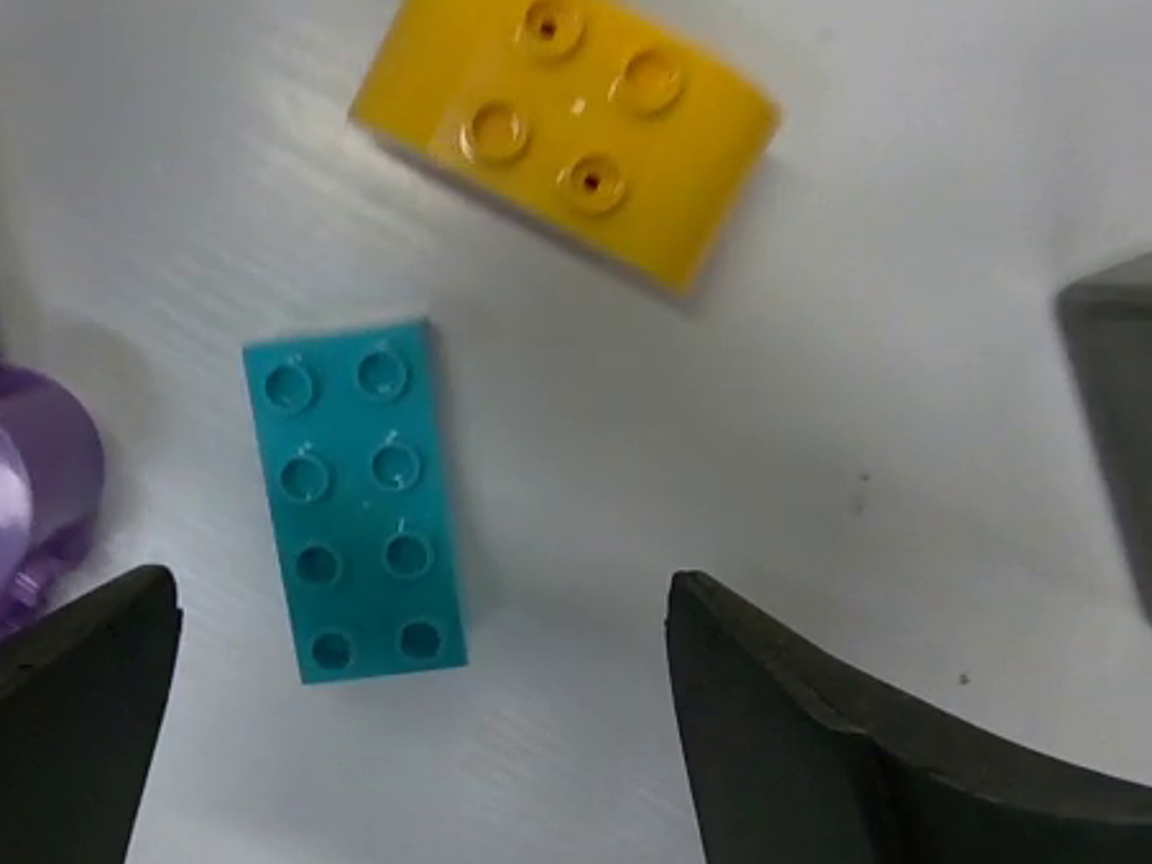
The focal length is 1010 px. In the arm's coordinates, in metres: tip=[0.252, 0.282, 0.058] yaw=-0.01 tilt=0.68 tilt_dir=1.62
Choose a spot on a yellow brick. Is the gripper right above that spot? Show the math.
Yellow brick: at (517, 75)
Going straight down, the gripper lands at: (433, 540)
Error right in the picture ≈ 0.013 m
Error up in the picture ≈ 0.074 m
Picture right, in the arm's axes = (cos(yaw), sin(yaw)) = (cos(-0.01), sin(-0.01)) = (1.000, -0.010)
Picture up, in the arm's axes = (-sin(yaw), cos(yaw)) = (0.010, 1.000)
Move = error right × picture right + error up × picture up = 0.013 × (1.000, -0.010) + 0.074 × (0.010, 1.000) = (0.014, 0.074) m
New position = tip + move = (0.252, 0.282) + (0.014, 0.074) = (0.266, 0.356) m
Length of the move = √(0.014² + 0.074²) = 0.075 m
Lined up (within 0.02 m)? 0.075 ≥ 0.02, so no
